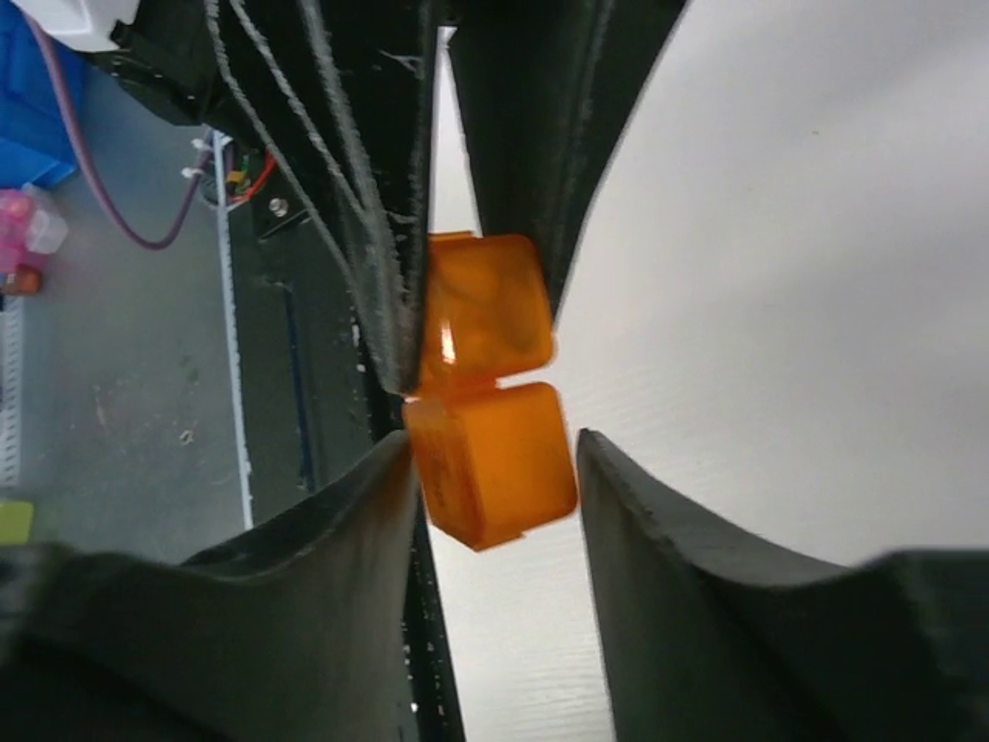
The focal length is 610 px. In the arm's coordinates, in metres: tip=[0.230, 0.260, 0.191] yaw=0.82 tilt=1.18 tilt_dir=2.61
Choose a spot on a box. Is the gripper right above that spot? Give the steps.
Box: at (495, 456)
Spot straight below the gripper: (496, 443)
Error right in the image ≈ 0.020 m
Error up in the image ≈ -0.007 m
Image right, in the arm's axes = (cos(yaw), sin(yaw)) = (cos(0.82), sin(0.82)) = (0.682, 0.731)
Image up, in the arm's axes = (-sin(yaw), cos(yaw)) = (-0.731, 0.682)
Move = error right · image right + error up · image up = 0.020 · (0.682, 0.731) + (-0.007) · (-0.731, 0.682) = (0.019, 0.010) m
New position = tip + move = (0.230, 0.260) + (0.019, 0.010) = (0.249, 0.270) m
Length of the move = √(0.019² + 0.010²) = 0.021 m
Lined up (within 0.02 m)? 0.021 ≥ 0.02, so no
